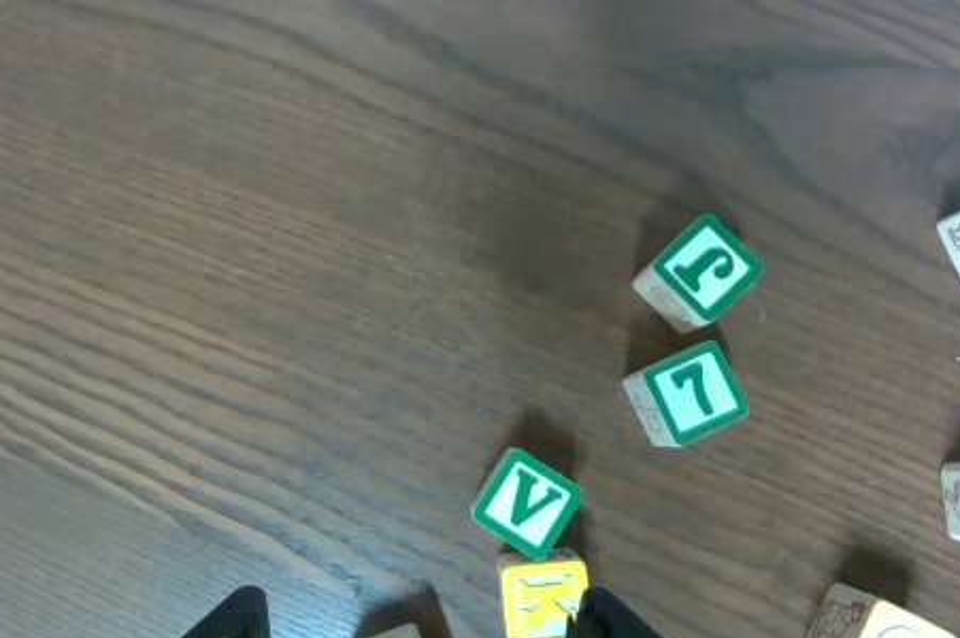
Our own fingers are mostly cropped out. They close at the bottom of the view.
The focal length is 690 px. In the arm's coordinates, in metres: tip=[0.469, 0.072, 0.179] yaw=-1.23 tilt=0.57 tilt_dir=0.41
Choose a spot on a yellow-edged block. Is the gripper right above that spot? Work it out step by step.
Yellow-edged block: pixel (543, 585)
Where the gripper would land: (428, 519)
Gap right in the image ≈ 0.041 m
Gap up in the image ≈ -0.021 m
Image right, in the arm's axes = (cos(yaw), sin(yaw)) = (cos(-1.23), sin(-1.23)) = (0.334, -0.942)
Image up, in the arm's axes = (-sin(yaw), cos(yaw)) = (0.942, 0.334)
Move = gap right × image right + gap up × image up = 0.041 × (0.334, -0.942) + (-0.021) × (0.942, 0.334) = (-0.006, -0.046) m
New position = tip + move = (0.469, 0.072) + (-0.006, -0.046) = (0.463, 0.026) m
Distance to move = √((-0.006)² + (-0.046)²) = 0.046 m
Lined up (within 0.02 m)? 0.046 ≥ 0.02, so no
